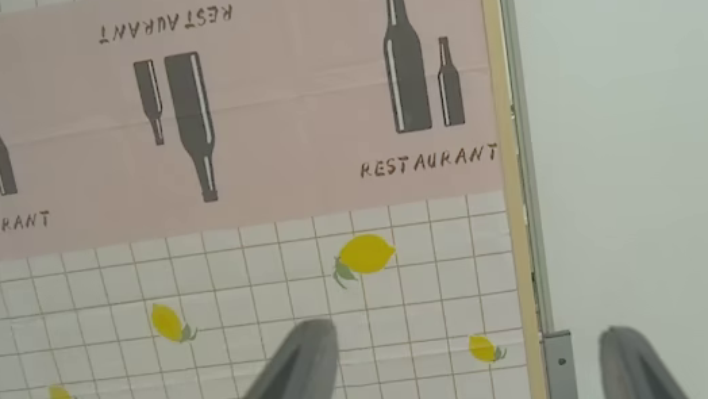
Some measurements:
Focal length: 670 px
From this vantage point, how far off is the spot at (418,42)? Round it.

83 cm

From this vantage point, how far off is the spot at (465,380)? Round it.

84 cm

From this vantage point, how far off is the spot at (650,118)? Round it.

94 cm

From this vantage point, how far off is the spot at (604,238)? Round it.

96 cm

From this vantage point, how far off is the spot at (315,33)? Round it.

85 cm

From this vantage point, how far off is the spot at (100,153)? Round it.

92 cm

